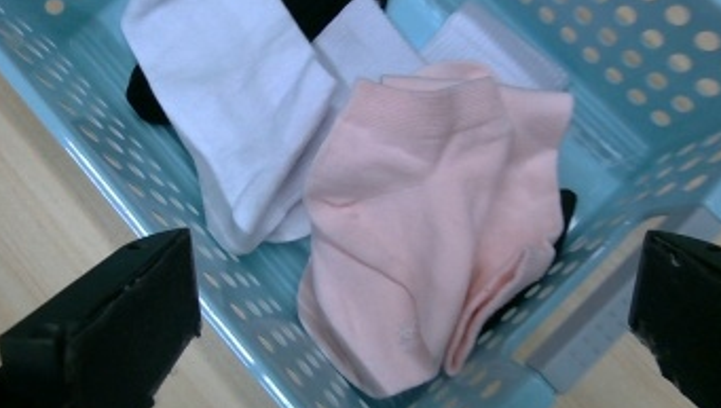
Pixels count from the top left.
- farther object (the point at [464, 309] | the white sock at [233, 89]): the white sock at [233, 89]
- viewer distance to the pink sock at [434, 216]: 199mm
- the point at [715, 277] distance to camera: 69mm
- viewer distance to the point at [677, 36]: 182mm
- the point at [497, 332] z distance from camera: 189mm
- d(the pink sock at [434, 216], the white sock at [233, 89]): 118mm
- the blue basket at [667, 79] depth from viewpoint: 199mm
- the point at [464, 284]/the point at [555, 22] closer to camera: the point at [464, 284]
